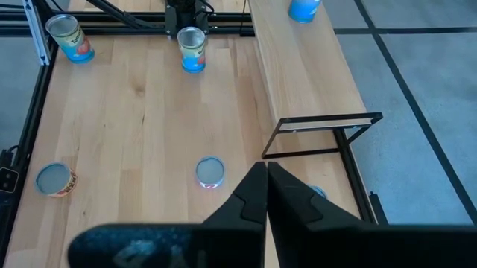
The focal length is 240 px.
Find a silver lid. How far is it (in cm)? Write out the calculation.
Location: (191, 36)
Edge pixels: (177, 37), (205, 37)
Apparent size = 205 - 177 = 28 px
Physical size ≈ 6.9 cm
Distance from the camera = focal length × physical size / apparent size = 240 × 6.9 / 28 = 59.1 cm
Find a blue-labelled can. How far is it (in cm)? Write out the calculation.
Location: (63, 28)
Edge pixels: (59, 47), (81, 30)
Apparent size = √((81 - 59)² + (47 - 30)²) = 28 px
Physical size ≈ 6.8 cm
Distance from the camera = focal length × physical size / apparent size = 240 × 6.8 / 28 = 58.3 cm
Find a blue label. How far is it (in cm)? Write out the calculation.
Location: (302, 15)
Edge pixels: (288, 11), (316, 11)
Apparent size = 316 - 288 = 28 px
Physical size ≈ 6.6 cm
Distance from the camera = focal length × physical size / apparent size = 240 × 6.6 / 28 = 56.6 cm
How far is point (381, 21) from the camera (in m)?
2.152
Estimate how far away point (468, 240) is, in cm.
3.3
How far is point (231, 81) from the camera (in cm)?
67.3
